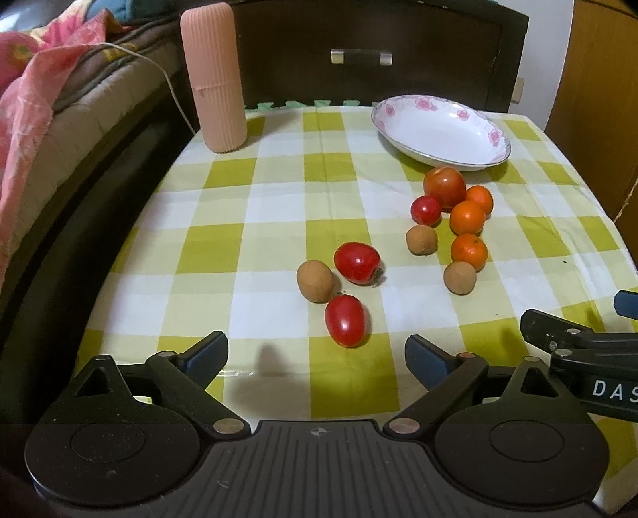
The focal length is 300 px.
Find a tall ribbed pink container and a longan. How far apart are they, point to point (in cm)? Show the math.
Tall ribbed pink container: pixel (214, 78), depth ≈ 26.2 cm
Longan: pixel (315, 281), depth ≈ 20.5 cm
Difference across the image ≈ 24.4 cm
Depth difference = 26.2 − 20.5 = 5.7 cm
Distance = √(difference across the image² + depth difference²) = √(24.4² + 5.7²) = 25.1 cm
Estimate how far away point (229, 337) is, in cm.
20.2
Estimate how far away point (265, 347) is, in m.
0.198
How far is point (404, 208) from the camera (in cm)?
28.2
